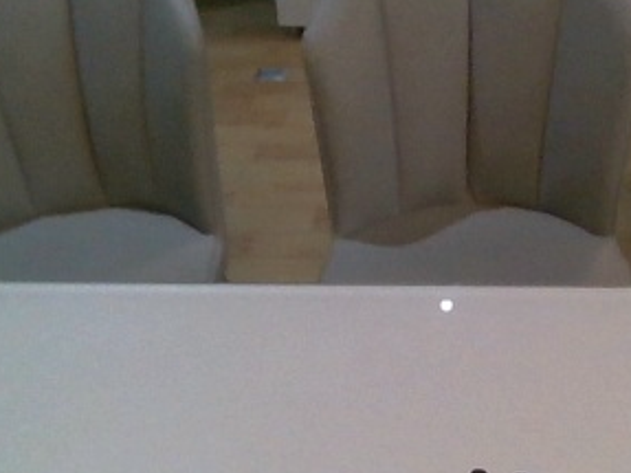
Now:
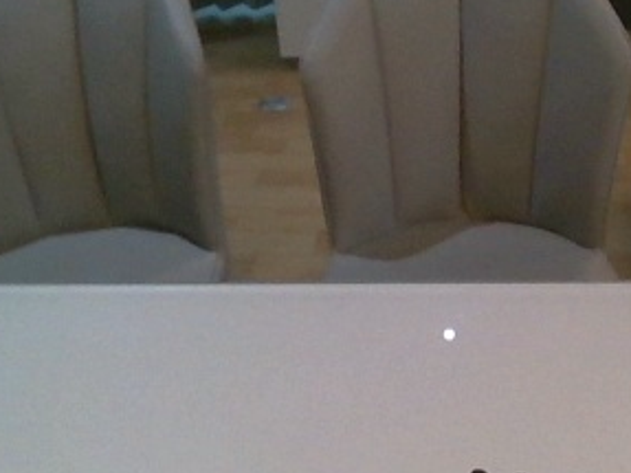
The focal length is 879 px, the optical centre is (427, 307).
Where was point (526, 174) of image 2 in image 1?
[536, 159]
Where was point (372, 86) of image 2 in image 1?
[378, 67]
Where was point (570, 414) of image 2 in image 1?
[592, 431]
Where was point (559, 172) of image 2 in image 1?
[570, 158]
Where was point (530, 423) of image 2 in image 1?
[550, 441]
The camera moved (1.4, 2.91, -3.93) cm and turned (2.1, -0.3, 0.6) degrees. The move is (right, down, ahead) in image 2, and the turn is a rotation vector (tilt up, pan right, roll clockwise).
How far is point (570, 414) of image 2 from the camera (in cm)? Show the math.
In image 1: (592, 431)
Lens distortion: small
Without the rotation = (592, 431) rotated by (-2.1, 0.3, -0.6) degrees = (599, 462)
Parallax in y = 462 - 414 = 48 px
Pixels from centre = 462 - 307 = 155 px
Depth = (focal length · move down - pixels from centre · move ahead) / parallax = (879 · 2.91 - 155 · (-3.93)) / 48 = (2557.89 - (-609.15)) / 48 = 3167.04 / 48 = 66.0 cm
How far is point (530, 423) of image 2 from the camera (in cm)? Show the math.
In image 1: (550, 441)
Lens distortion: small
Without the rotation = (550, 441) rotated by (-2.1, 0.3, -0.6) degrees = (557, 473)
Parallax in y = 473 - 423 = 50 px
Pixels from centre = 473 - 307 = 166 px
Depth = (focal length · move down - pixels from centre · move ahead) / parallax = (879 · 2.91 - 166 · (-3.93)) / 50 = (2557.89 - (-652.38)) / 50 = 3210.27 / 50 = 64.2 cm
